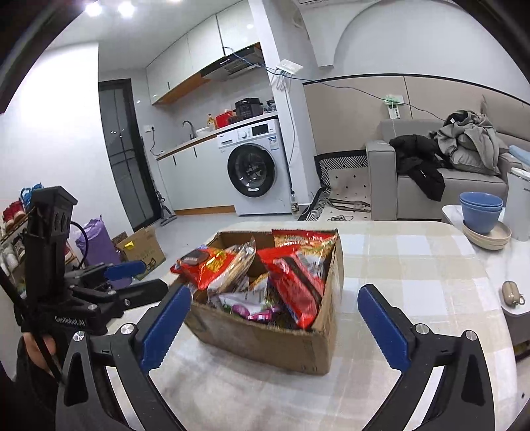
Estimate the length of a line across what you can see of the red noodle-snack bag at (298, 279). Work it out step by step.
Actual span ≈ 3.5 cm
Opposite edges: (278, 292), (311, 271)
Apparent span = √((311 - 278)² + (292 - 271)²) = 39 px
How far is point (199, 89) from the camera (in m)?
2.302
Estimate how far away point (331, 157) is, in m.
2.226
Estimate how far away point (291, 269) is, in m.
0.168
